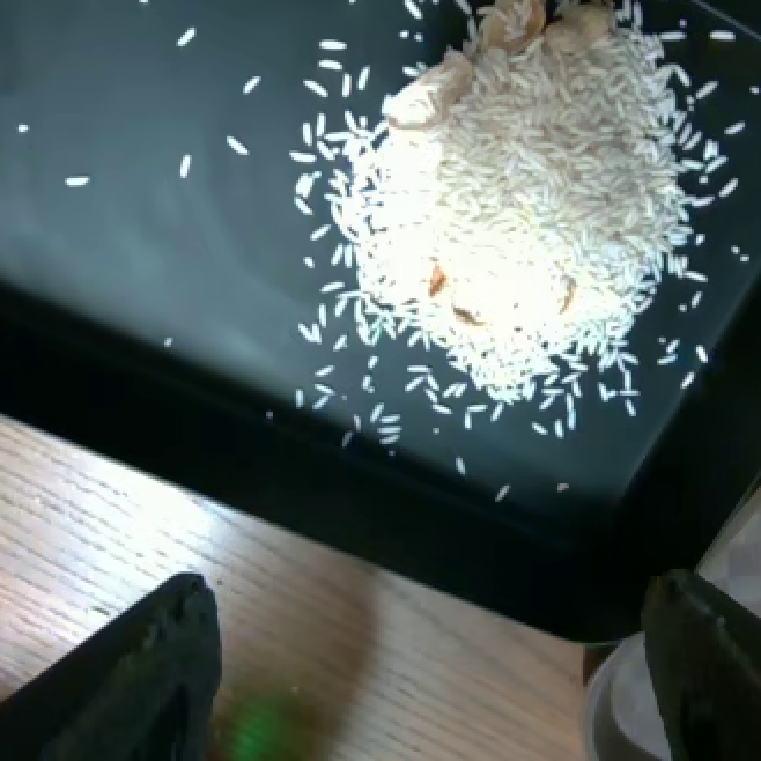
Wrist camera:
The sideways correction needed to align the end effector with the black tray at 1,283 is 12.6 cm left.
